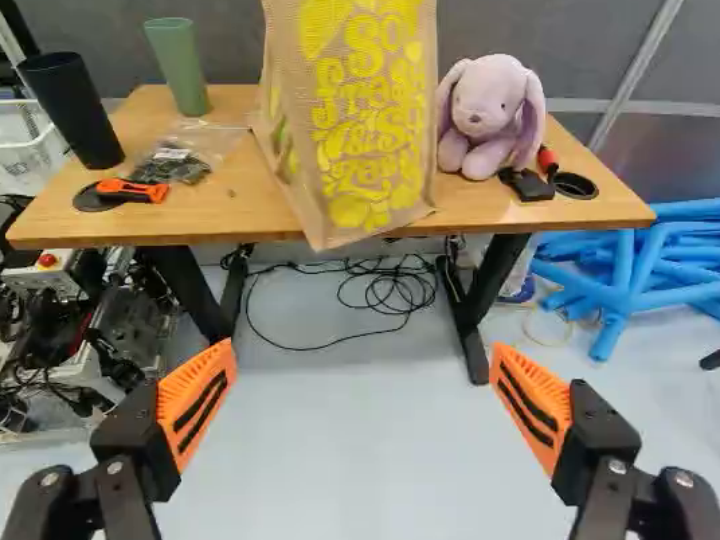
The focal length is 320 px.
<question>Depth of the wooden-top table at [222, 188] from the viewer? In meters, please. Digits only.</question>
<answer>0.563</answer>
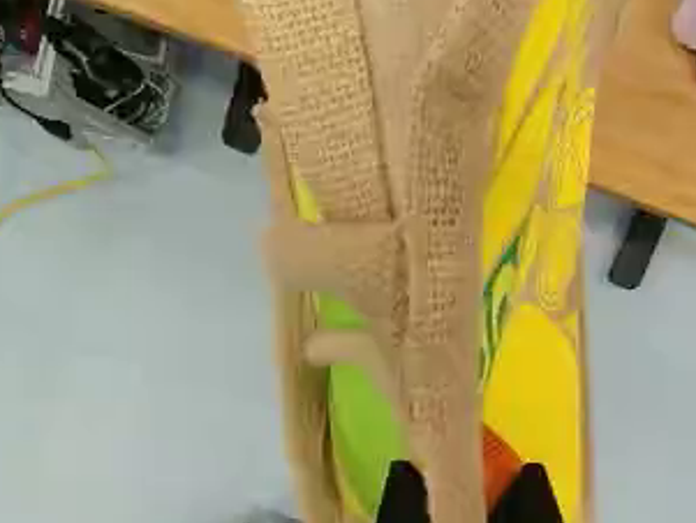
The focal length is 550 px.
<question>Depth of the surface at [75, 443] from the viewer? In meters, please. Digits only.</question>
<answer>1.333</answer>
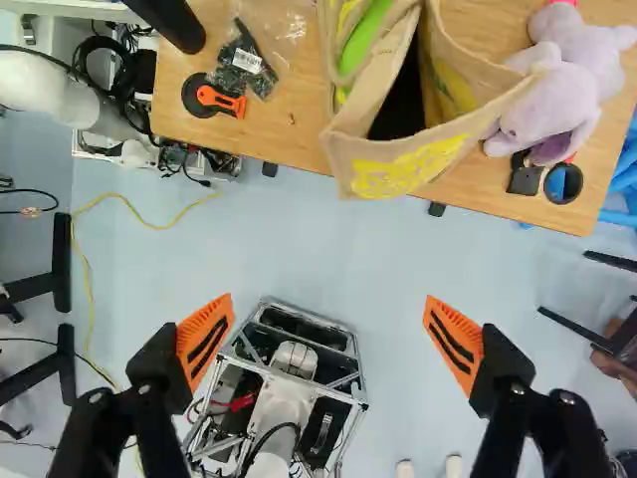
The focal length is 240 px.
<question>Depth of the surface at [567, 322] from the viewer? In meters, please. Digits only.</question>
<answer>1.156</answer>
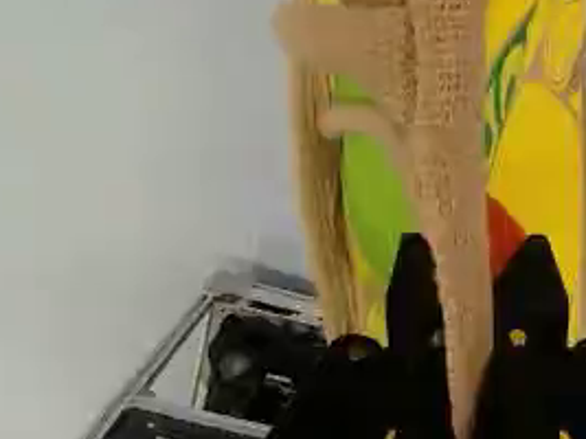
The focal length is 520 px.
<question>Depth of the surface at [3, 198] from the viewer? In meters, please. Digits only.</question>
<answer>1.060</answer>
